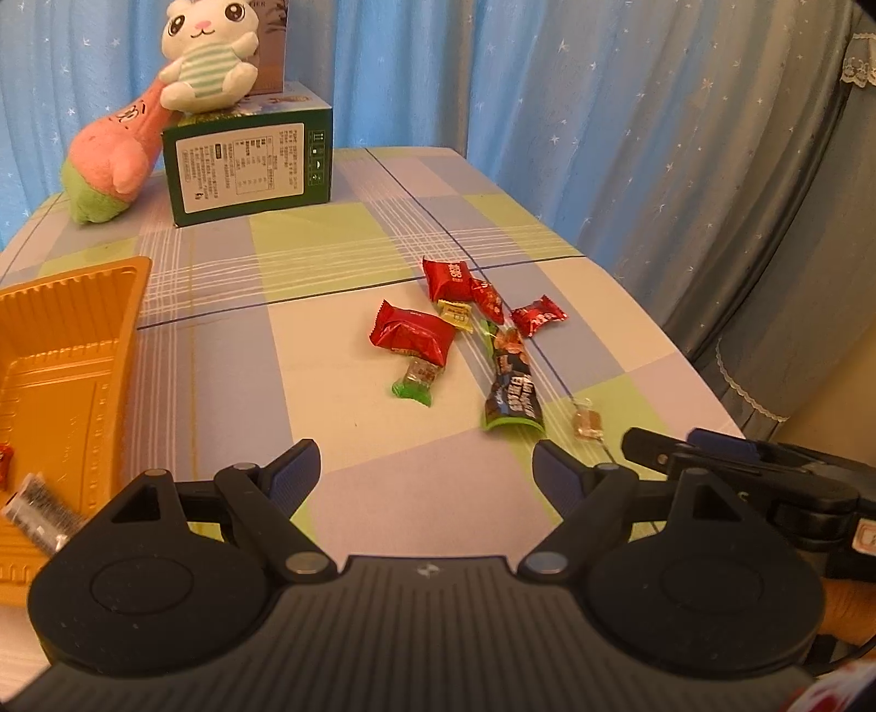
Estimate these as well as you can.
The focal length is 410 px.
Of left or right, which half of the picture lacks the green box at x=260, y=154?
(A) left
(B) right
=> B
Would the green box at x=260, y=154 get closer to the centre if the camera's view shifted left?
(A) yes
(B) no
=> A
